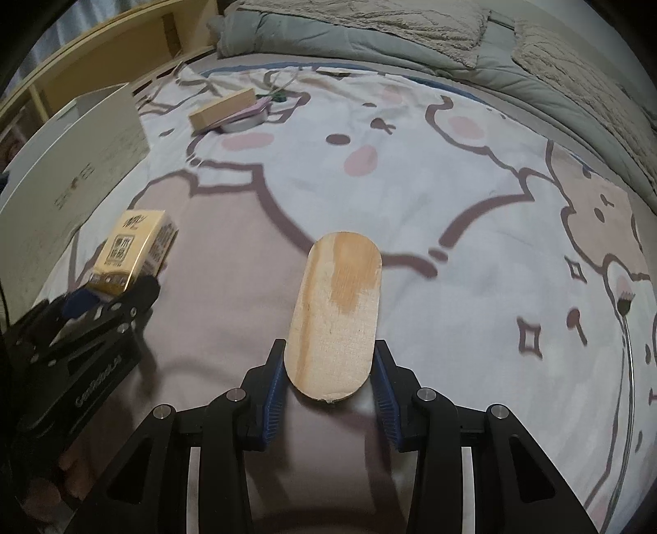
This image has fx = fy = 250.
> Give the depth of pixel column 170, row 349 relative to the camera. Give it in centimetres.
12.2 cm
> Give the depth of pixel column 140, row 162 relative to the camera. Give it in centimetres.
23.7 cm
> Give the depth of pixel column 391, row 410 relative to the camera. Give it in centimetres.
7.4 cm
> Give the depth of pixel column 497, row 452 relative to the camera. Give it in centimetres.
4.6 cm
